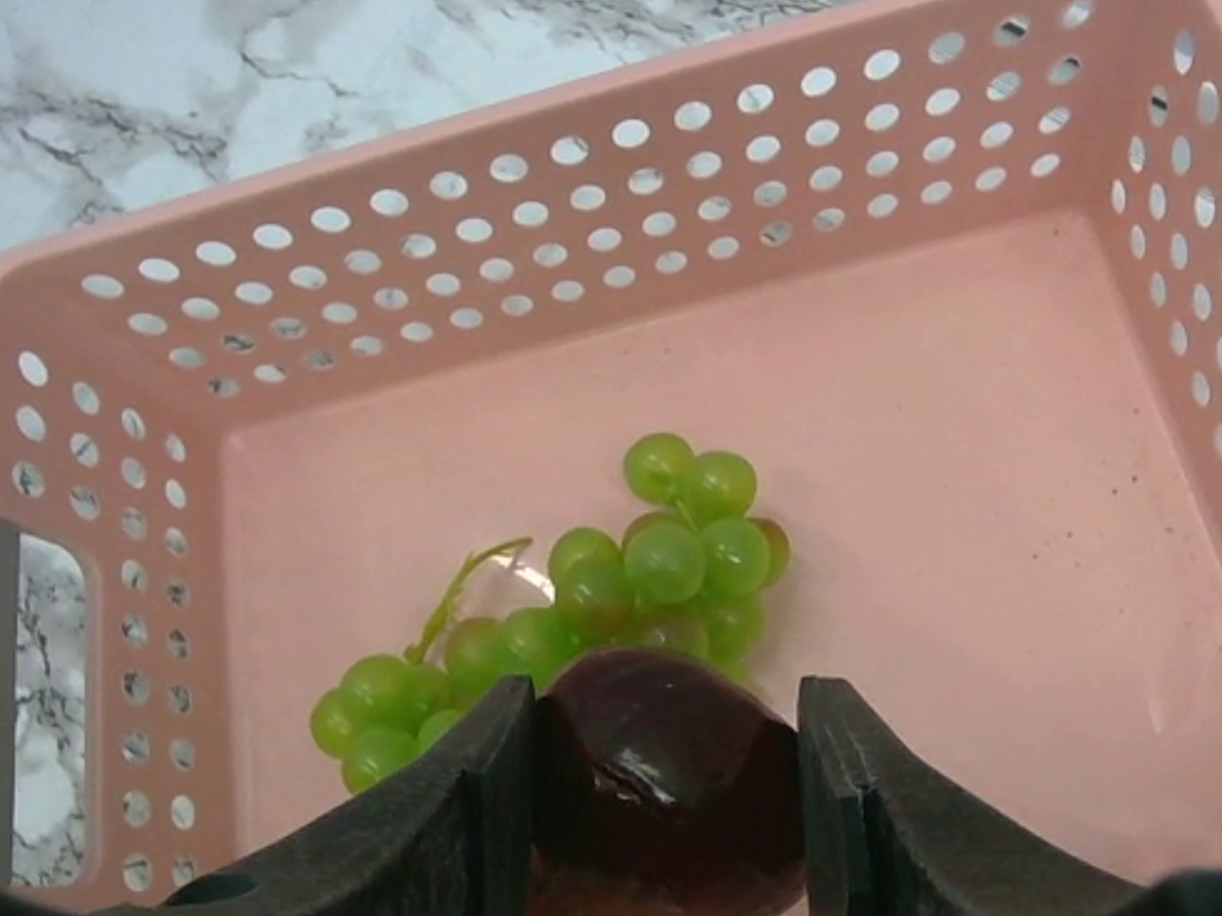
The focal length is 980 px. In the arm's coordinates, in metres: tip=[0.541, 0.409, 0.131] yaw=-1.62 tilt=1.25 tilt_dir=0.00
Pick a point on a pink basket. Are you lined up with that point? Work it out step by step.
Pink basket: pixel (665, 195)
Spot straight below the gripper: (674, 692)
Offset right in the picture ≈ -0.013 m
Offset up in the picture ≈ 0.140 m
Picture right, in the arm's axes = (cos(yaw), sin(yaw)) = (cos(-1.62), sin(-1.62)) = (-0.049, -0.999)
Picture up, in the arm's axes = (-sin(yaw), cos(yaw)) = (0.999, -0.049)
Move = offset right * picture right + offset up * picture up = -0.013 * (-0.049, -0.999) + 0.140 * (0.999, -0.049) = (0.140, 0.006) m
Target = tip + move = (0.541, 0.409) + (0.140, 0.006) = (0.681, 0.415) m
Length of the move = sqrt(0.140^2 + 0.006^2) = 0.140 m
Lined up (within 0.02 m)? 0.140 >= 0.02, so no
